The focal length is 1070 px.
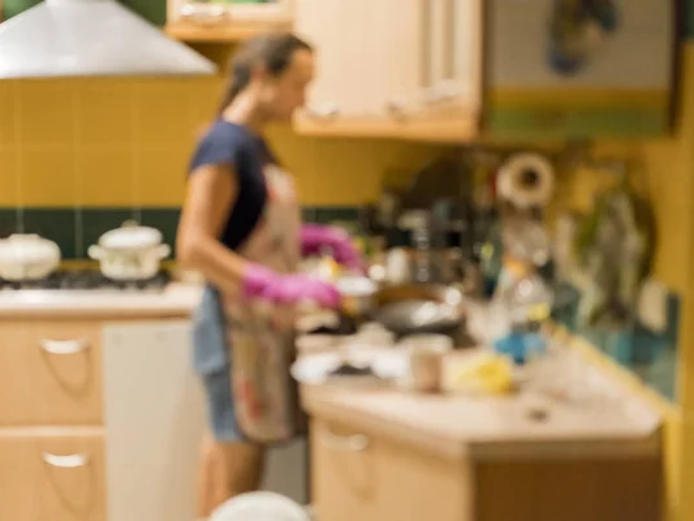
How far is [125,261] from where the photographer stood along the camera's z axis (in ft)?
10.8

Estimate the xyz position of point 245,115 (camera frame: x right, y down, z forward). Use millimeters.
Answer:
(-232, -332, 2451)

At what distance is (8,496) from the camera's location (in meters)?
3.05

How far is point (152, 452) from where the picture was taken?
3004 mm

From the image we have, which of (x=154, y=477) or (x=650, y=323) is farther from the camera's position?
(x=154, y=477)

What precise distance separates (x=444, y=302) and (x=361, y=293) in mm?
214

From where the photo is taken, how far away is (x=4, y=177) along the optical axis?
11.5ft

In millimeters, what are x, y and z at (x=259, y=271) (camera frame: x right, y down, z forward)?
(-189, 24, 2328)

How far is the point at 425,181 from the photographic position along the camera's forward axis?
3.45m

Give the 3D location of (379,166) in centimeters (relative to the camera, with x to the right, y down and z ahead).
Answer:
(11, -31, 357)

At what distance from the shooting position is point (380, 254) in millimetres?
3387

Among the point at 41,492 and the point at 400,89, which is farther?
the point at 41,492

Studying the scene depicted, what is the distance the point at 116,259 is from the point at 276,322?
0.98 m

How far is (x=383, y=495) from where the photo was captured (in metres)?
1.94

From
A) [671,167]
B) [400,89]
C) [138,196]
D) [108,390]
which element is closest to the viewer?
[671,167]

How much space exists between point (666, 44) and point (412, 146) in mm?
1843

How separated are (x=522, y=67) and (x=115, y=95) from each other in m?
2.06

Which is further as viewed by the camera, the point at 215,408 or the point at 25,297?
the point at 25,297

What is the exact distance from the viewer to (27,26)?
2.53 m

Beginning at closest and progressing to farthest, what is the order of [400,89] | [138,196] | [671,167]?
[671,167] < [400,89] < [138,196]

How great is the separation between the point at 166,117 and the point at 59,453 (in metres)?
1.14

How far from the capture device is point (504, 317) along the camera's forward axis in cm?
258

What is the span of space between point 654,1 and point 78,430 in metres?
2.01
